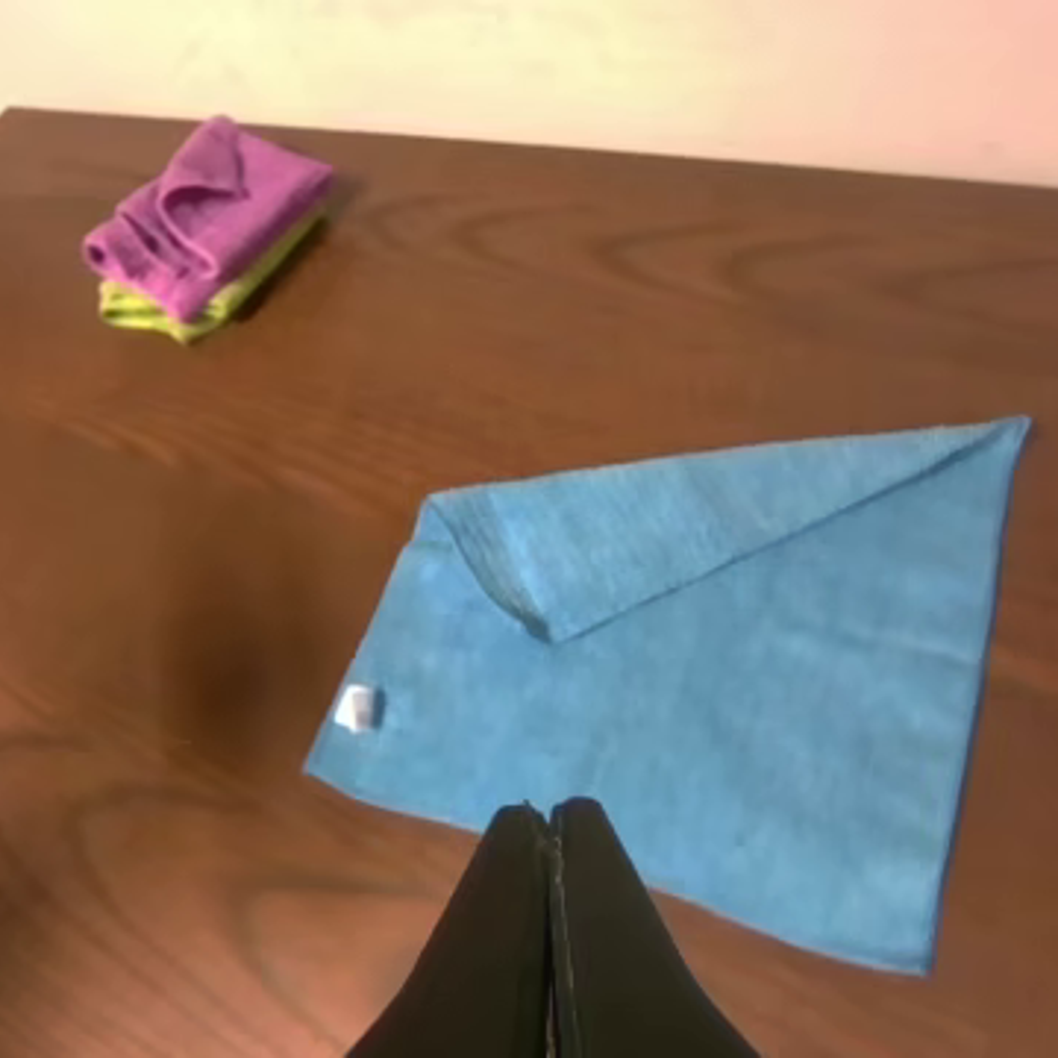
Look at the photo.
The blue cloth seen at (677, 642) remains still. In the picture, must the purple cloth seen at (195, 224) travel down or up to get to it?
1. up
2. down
2
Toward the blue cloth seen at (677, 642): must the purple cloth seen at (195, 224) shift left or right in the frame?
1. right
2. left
1
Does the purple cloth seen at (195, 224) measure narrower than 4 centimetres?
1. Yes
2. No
2
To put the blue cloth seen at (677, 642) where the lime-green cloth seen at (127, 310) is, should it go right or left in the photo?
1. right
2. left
2
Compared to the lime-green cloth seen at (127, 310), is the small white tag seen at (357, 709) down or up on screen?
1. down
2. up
1
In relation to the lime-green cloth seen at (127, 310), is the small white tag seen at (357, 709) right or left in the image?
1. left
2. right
2
